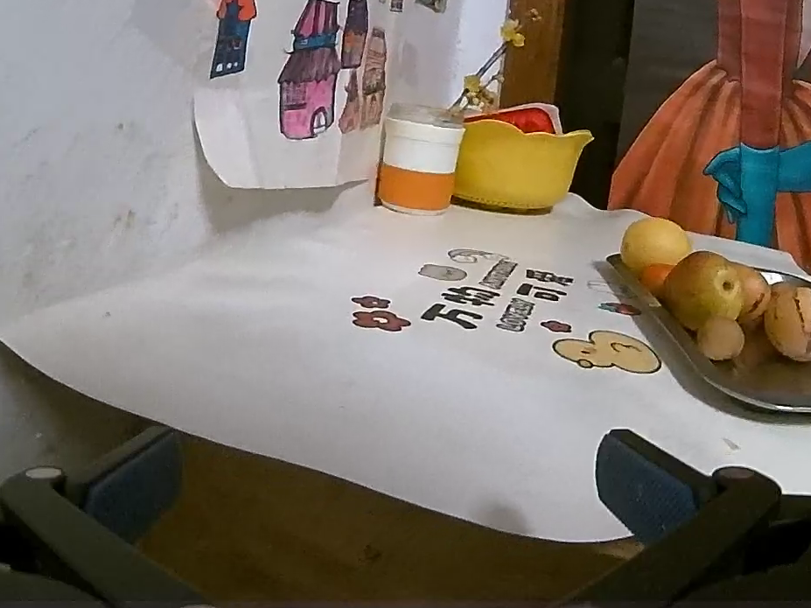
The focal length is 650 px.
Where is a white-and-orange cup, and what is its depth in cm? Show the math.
Location: (419, 137)
Endpoints: (382, 155), (455, 165)
Size in the image = √((455 - 382)² + (165 - 155)²) = 74 px
Real size ≈ 7.7 cm
Depth = focal length · real size / size in the image = 650 · 7.7 / 74 = 67.6 cm
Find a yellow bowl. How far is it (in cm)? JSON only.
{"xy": [512, 170], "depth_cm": 71.7}
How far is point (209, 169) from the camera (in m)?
0.412
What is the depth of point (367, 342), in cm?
31.8
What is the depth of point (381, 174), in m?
0.689
